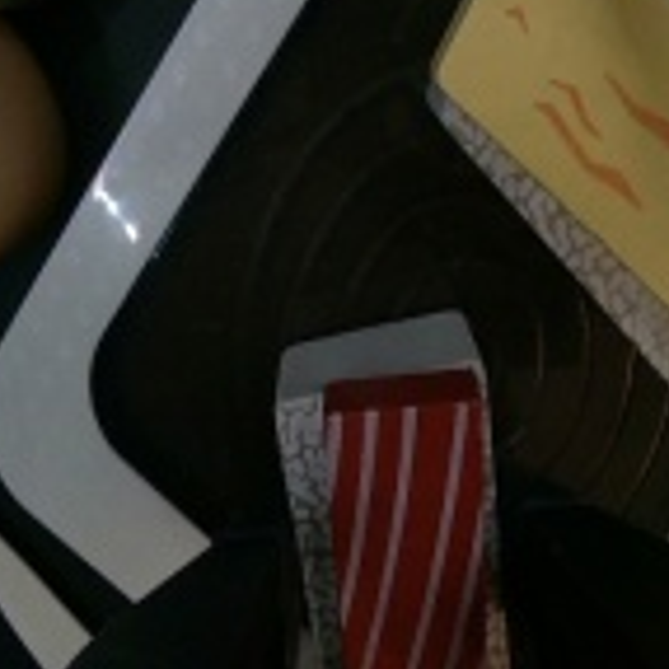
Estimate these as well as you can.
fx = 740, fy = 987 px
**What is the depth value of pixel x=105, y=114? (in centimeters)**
The camera is 17.2cm from pixel x=105, y=114.

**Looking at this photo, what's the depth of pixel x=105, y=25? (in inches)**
I'd estimate 6.6in.

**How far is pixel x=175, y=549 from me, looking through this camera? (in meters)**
Depth: 0.171m.

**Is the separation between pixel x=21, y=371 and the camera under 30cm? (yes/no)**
Yes.

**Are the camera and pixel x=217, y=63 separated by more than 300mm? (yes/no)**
No.

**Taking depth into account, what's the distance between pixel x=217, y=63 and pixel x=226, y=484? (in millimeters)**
My estimate is 72mm.

